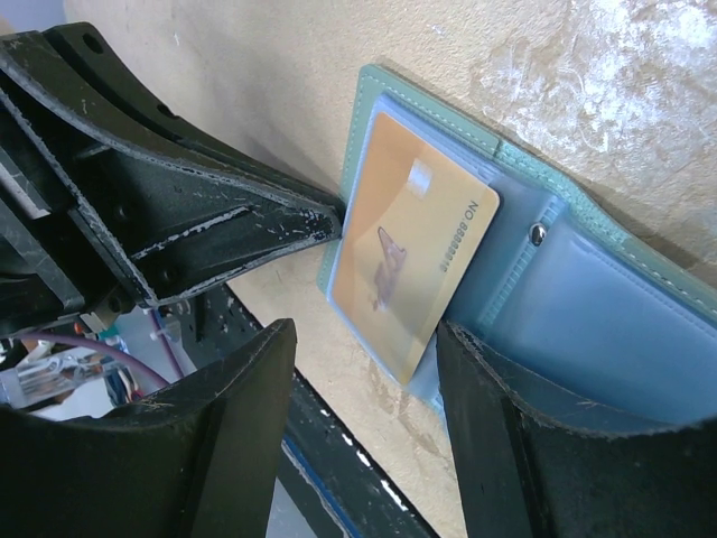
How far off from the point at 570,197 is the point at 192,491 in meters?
0.10

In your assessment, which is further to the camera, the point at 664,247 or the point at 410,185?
the point at 410,185

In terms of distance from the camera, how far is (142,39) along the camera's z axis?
0.996 feet

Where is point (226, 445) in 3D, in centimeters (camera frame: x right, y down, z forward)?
(-2.5, 3.0, 7.8)

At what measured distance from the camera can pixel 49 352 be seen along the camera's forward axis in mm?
641

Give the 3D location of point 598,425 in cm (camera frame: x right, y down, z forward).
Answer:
(3.6, 2.3, 6.8)

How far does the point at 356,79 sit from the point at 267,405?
0.384 feet

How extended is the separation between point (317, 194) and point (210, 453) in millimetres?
121

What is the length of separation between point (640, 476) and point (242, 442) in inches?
2.75

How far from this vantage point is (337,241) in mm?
191

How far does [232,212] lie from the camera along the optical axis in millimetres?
168

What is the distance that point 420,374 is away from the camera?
6.65 inches

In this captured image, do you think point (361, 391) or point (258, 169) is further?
point (361, 391)

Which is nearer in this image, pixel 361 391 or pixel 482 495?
pixel 482 495

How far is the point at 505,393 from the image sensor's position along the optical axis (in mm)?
85

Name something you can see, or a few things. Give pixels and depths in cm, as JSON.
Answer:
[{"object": "golden-tan credit card", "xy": [415, 248], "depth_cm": 14.7}]

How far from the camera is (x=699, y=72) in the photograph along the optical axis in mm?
87

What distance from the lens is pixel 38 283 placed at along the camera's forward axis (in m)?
0.17
